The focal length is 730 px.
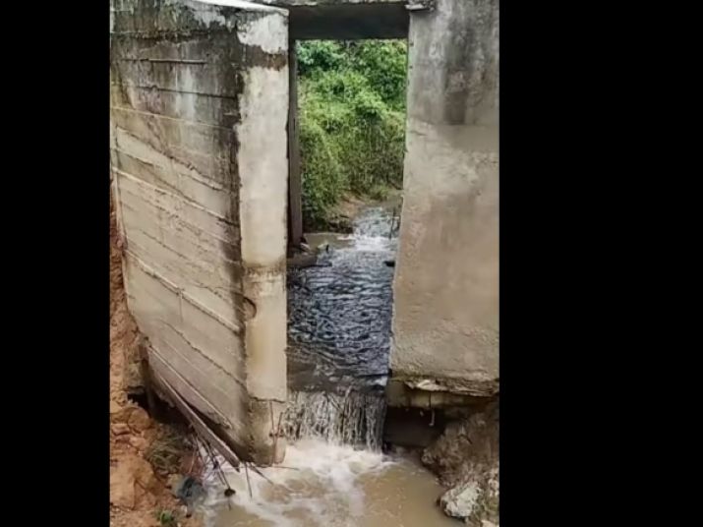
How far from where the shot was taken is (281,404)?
4.84m

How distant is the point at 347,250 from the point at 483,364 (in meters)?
5.69

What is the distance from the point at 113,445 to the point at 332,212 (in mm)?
7683

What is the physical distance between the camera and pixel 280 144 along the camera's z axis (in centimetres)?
440

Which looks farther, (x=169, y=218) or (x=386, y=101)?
(x=386, y=101)

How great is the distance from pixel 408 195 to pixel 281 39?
1.54 m

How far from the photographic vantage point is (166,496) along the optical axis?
5.21 m

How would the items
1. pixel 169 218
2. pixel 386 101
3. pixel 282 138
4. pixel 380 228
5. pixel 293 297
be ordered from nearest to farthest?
pixel 282 138 < pixel 169 218 < pixel 293 297 < pixel 380 228 < pixel 386 101

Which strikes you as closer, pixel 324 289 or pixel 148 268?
pixel 148 268

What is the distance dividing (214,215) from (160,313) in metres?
1.26

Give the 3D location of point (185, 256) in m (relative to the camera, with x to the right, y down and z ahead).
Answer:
(-1.17, -0.05, 5.10)

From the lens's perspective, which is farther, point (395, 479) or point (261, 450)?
point (395, 479)

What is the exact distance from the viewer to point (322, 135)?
42.2 ft

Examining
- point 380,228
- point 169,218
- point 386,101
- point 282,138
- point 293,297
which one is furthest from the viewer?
point 386,101

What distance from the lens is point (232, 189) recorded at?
446 cm

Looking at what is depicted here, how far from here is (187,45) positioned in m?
4.62

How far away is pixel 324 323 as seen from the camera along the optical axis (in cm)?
788

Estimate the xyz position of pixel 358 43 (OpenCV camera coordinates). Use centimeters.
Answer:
(14, -441, 1472)

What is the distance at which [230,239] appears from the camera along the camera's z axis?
15.0 feet

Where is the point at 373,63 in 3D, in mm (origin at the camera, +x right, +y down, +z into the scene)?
(429, -3985, 14626)

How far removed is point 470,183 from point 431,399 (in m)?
1.71

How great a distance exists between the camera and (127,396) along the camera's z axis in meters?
5.70

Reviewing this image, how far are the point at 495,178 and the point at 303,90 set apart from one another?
31.2 feet
